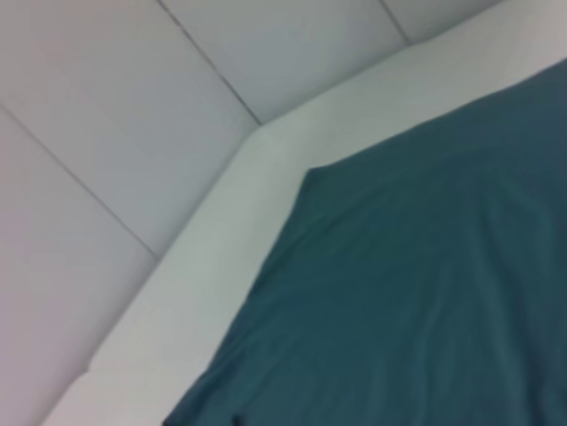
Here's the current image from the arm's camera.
Question: Which of the spot at <473, 22> or the spot at <554, 66> is the shorter distance from the camera?
Answer: I'd say the spot at <554, 66>.

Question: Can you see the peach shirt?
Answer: no

Question: The shirt at <439, 304> is how far from the spot at <517, 195>? Write "None" for anything that's not in the picture.
Answer: Estimated: 118 mm.

